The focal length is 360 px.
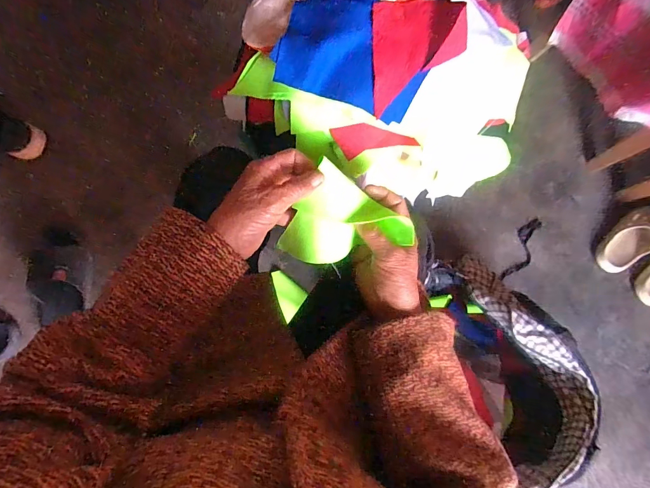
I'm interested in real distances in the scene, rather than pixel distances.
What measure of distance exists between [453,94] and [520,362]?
586 millimetres

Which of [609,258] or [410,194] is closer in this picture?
[410,194]

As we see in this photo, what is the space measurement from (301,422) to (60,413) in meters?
0.179

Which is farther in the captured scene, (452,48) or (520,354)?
(520,354)

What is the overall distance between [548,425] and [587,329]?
0.359 m

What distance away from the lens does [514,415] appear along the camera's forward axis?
720 millimetres

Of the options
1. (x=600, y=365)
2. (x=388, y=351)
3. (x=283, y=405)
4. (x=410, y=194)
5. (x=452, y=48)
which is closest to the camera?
(x=283, y=405)

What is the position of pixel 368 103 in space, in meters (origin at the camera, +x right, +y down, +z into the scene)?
(0.046, -0.151, 0.399)

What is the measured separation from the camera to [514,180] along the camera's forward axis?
958mm

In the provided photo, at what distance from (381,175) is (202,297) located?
0.848 ft

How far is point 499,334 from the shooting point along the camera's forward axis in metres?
0.787

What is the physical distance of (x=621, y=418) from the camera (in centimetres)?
87.9

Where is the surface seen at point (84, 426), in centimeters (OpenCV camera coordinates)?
(-15.7, 11.9, 22.4)

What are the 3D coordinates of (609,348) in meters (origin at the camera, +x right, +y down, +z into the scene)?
(0.678, 0.251, 0.902)

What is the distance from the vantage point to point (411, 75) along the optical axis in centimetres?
39.4

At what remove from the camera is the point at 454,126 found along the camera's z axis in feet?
1.414

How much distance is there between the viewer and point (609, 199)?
0.950 metres

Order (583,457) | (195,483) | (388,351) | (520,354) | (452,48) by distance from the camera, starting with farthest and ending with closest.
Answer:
(520,354) → (583,457) → (452,48) → (388,351) → (195,483)

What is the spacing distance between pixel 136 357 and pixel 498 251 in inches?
33.99

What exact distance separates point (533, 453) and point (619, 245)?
23.08 inches

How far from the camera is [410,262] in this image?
0.373 metres

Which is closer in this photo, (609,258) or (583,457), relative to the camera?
(583,457)

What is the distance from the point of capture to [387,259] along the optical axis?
36.5cm
